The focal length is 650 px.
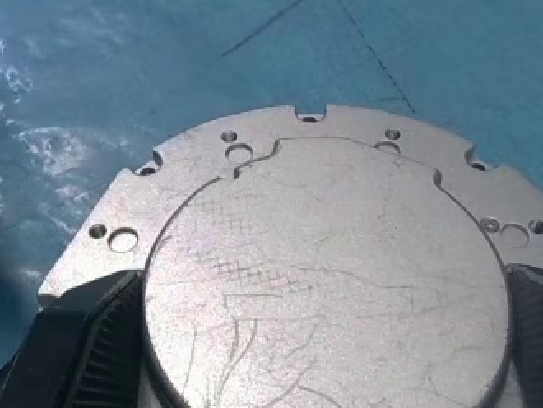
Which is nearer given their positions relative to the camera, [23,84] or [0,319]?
[0,319]

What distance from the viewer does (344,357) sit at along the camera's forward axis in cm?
9.0

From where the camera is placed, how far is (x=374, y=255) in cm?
10.0

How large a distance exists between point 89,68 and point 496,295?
5.77 inches

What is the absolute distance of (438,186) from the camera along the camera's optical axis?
0.360 feet

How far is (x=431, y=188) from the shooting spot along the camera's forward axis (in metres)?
0.109

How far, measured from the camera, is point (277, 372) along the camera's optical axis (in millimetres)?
88

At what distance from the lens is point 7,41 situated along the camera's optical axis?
0.206 m

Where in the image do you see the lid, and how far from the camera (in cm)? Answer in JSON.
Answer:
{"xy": [323, 319], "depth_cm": 9.4}

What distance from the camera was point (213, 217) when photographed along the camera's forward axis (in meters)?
0.106

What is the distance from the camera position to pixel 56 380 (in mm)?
68

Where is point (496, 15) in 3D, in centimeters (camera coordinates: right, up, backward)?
(7.2, 6.0, -21.2)

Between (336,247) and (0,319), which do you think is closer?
(336,247)

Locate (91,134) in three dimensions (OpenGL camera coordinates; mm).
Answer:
(-50, 19, -181)

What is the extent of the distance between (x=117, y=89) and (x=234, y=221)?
0.104 metres

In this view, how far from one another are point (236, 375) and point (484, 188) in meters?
0.057

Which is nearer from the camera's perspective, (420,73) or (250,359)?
(250,359)

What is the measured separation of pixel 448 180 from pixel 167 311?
55mm
